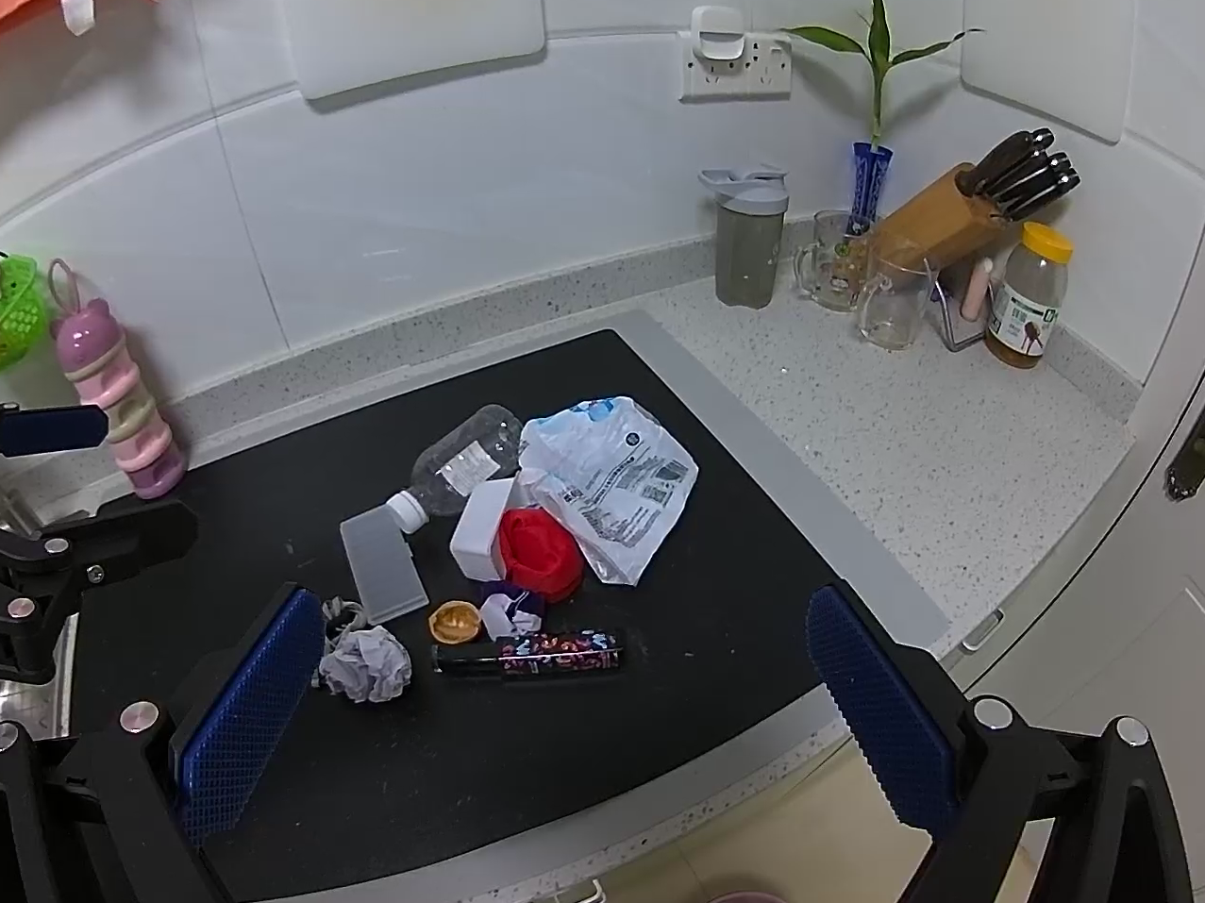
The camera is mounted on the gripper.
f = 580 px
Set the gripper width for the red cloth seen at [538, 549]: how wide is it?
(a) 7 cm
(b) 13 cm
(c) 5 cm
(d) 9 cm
a
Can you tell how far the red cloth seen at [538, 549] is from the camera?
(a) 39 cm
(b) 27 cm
a
